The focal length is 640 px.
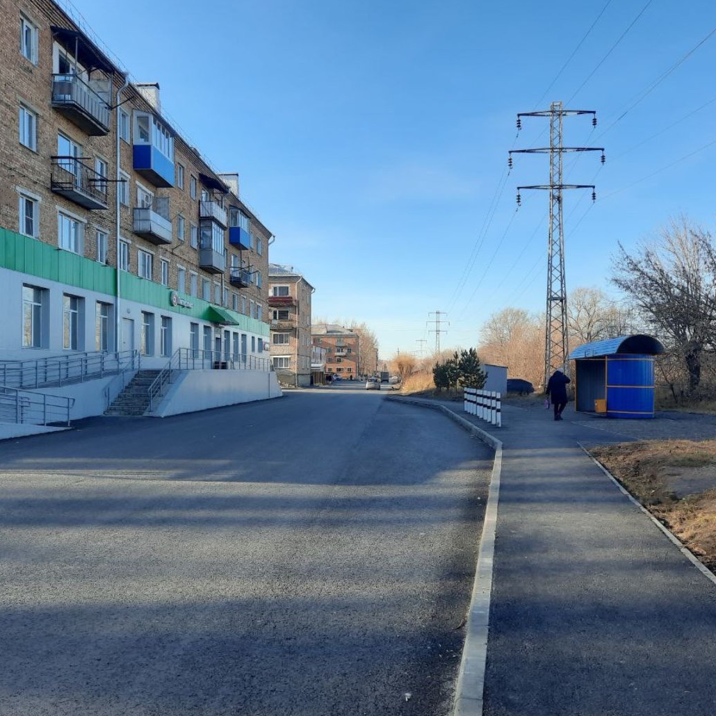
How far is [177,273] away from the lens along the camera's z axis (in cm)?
3531

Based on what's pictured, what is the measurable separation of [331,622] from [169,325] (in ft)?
104

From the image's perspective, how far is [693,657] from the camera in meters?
3.58

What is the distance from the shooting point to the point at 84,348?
2487 centimetres

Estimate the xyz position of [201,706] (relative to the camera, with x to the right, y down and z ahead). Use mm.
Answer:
(-771, 1715, 3146)

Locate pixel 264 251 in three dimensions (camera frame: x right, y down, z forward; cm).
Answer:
(-799, -911, 5497)

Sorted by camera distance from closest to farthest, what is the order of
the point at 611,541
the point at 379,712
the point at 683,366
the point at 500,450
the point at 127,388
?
the point at 379,712 → the point at 611,541 → the point at 500,450 → the point at 127,388 → the point at 683,366

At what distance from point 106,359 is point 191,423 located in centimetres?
802

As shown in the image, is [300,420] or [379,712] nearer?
[379,712]

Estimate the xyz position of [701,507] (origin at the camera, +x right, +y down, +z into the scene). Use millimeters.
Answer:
(3734, 1632, 6988)

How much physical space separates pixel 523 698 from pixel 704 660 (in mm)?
1169

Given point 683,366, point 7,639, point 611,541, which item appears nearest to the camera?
point 7,639

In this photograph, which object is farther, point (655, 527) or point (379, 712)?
point (655, 527)

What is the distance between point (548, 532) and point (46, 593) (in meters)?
4.50

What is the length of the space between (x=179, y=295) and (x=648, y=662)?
111 ft

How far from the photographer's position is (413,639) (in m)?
3.96

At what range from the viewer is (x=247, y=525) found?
6.91 meters

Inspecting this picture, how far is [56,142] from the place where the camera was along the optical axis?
23.1 m

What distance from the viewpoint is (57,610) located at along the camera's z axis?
14.4ft

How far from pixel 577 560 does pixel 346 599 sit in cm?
210

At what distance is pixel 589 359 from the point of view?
23.4 m

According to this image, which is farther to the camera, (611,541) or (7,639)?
(611,541)

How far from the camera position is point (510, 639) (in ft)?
12.5
